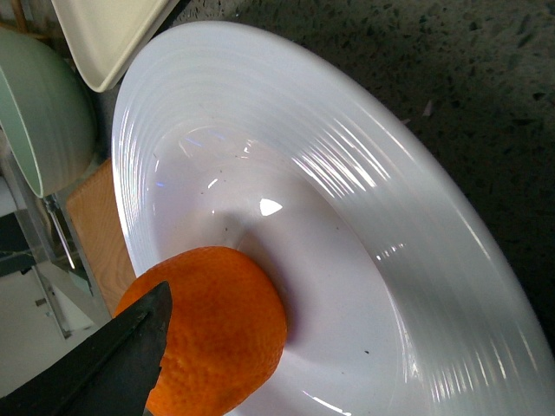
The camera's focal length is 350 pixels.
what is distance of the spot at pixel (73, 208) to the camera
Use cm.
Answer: Depth: 42.8 cm.
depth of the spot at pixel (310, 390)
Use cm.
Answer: The spot at pixel (310, 390) sits about 16.3 cm away.
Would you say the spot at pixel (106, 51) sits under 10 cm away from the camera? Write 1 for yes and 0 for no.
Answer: 0
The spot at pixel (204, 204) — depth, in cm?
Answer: Looks like 17.1 cm.
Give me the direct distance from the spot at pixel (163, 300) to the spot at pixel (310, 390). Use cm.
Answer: Looks like 10.2 cm.
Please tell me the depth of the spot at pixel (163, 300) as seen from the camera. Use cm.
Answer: It's roughly 9.5 cm from the lens.
